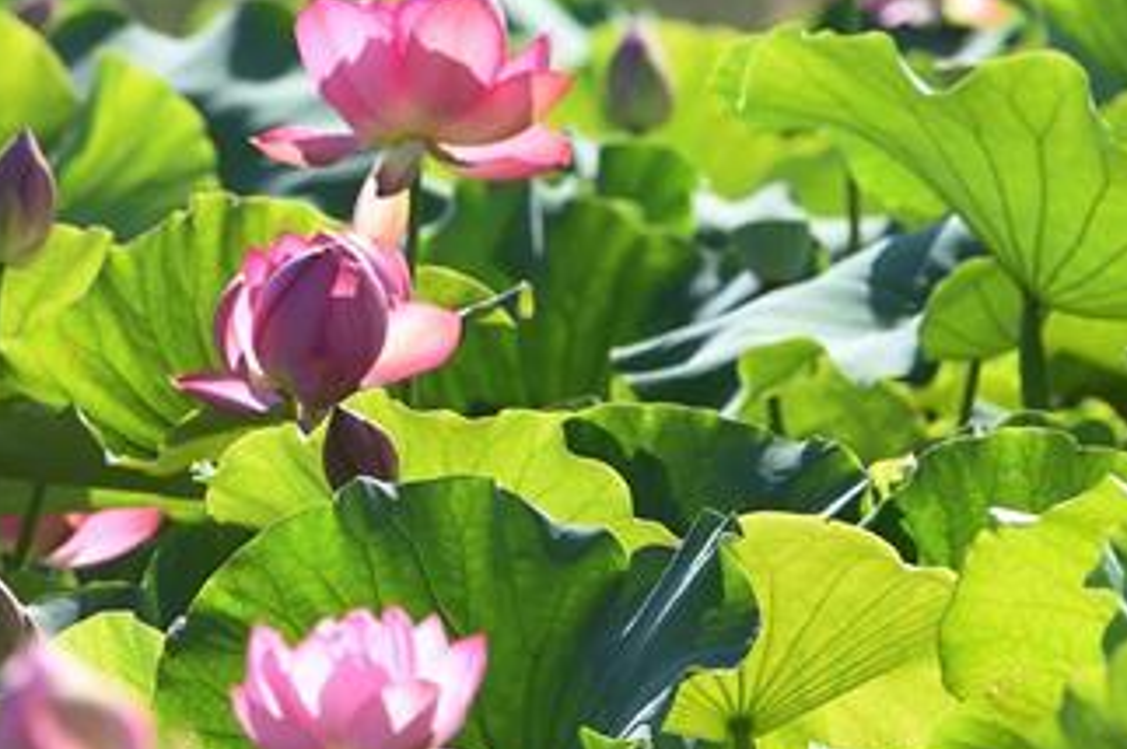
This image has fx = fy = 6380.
Farther one, the green stem at column 852, row 26 or the blooming lotus flower at column 425, row 85?
=> green stem
How far away does the spot at pixel column 369, row 124 sit from the point where this was shot (m)?
=> 3.84
Distance of the spot at pixel column 313, row 418 from camera < 8 m? Write 1 for yes and 0 for no.
=> 1
What's the camera's distance to the spot at pixel column 376, row 516 (m)?
=> 3.37
